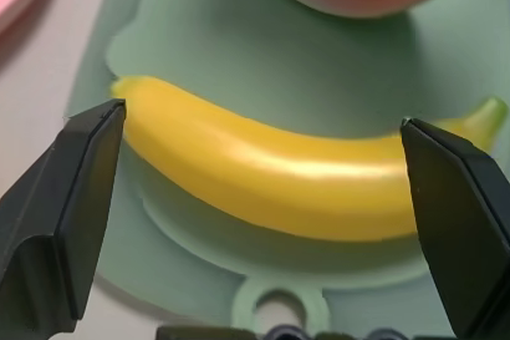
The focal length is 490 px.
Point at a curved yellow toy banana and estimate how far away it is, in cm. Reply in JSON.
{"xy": [324, 188], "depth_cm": 15.9}
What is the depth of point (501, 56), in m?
0.216
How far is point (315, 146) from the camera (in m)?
0.169
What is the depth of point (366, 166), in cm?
16.1
